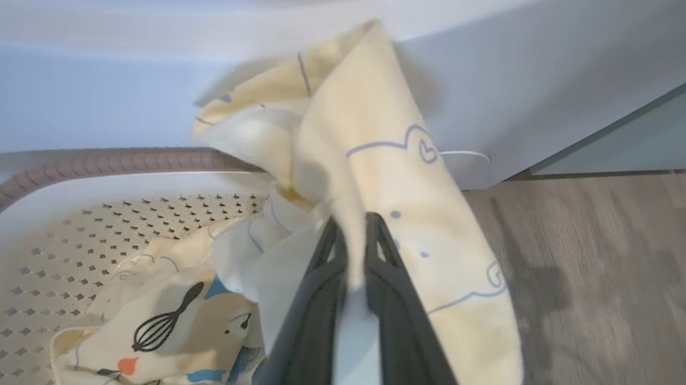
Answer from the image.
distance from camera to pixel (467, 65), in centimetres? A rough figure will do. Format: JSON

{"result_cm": 15}

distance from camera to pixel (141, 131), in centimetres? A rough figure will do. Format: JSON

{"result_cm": 19}

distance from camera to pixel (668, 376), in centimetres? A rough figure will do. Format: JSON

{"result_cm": 39}

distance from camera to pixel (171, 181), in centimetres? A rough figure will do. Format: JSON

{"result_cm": 23}

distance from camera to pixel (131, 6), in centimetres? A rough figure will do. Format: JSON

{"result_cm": 12}

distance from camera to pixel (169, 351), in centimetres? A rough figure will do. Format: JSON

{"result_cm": 24}

